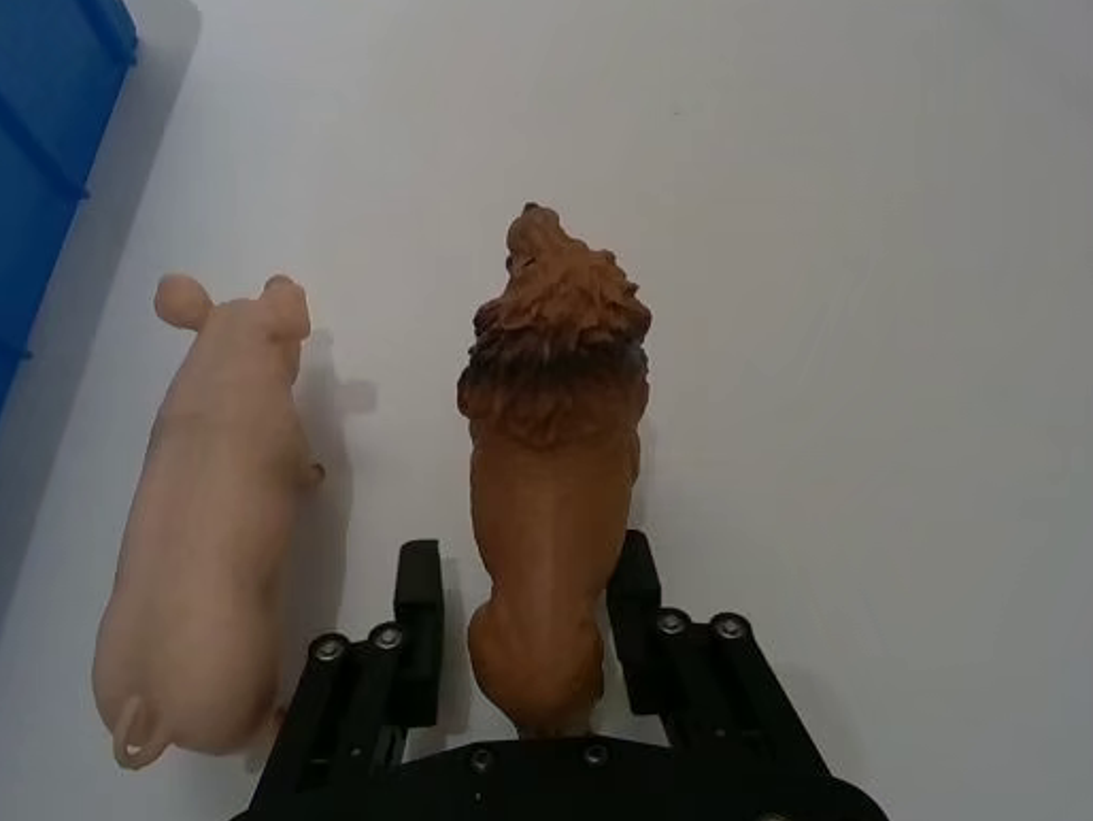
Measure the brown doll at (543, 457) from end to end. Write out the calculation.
Physical size ~ 8.4 cm
Endpoints: (511, 718), (571, 239)
Size in the image = sqrt((571 - 511)**2 + (718 - 239)**2) = 483 px
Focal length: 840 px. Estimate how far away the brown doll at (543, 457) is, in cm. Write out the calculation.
Depth = focal length * physical size / size in the image = 840 * 8.4 / 483 = 14.6 cm
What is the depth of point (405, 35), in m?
0.251
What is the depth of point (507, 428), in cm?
14.6
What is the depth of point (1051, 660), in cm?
17.6
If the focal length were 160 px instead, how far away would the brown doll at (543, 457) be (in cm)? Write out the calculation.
Depth = focal length * physical size / size in the image = 160 * 8.4 / 483 = 2.8 cm
